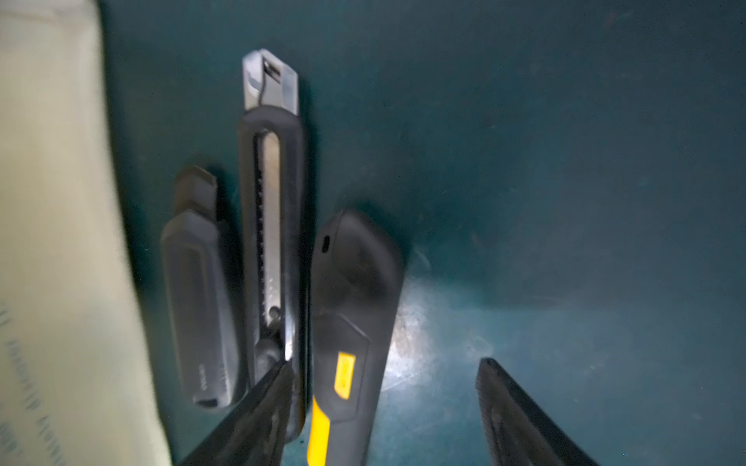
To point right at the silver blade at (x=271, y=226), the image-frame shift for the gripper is up.
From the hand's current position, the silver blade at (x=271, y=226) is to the left.
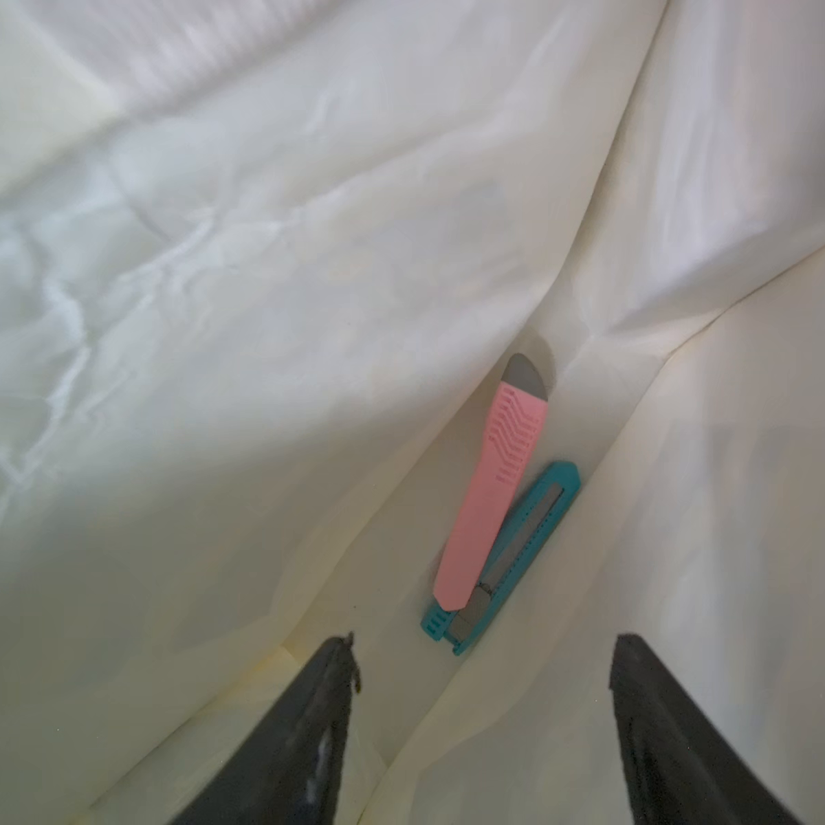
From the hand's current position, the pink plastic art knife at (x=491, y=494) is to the right.
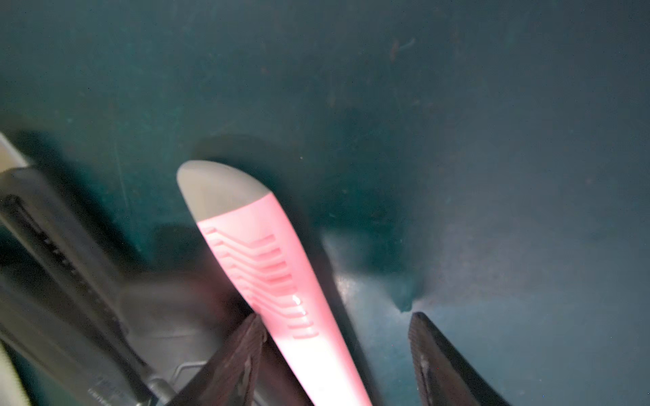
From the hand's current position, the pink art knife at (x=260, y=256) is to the left.
